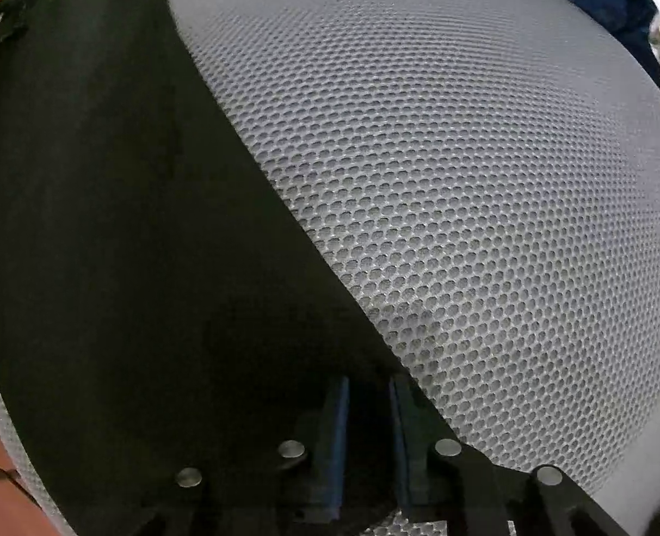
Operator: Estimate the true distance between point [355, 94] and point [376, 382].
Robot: 0.128 m.
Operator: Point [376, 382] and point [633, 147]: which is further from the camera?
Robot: Point [633, 147].
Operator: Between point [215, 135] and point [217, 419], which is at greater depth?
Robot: Point [215, 135].
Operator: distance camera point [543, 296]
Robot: 0.128 m.
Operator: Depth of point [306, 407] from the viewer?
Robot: 0.111 m.
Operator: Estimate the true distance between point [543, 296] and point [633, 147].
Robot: 0.152 m.
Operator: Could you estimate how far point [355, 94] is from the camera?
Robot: 0.145 m.
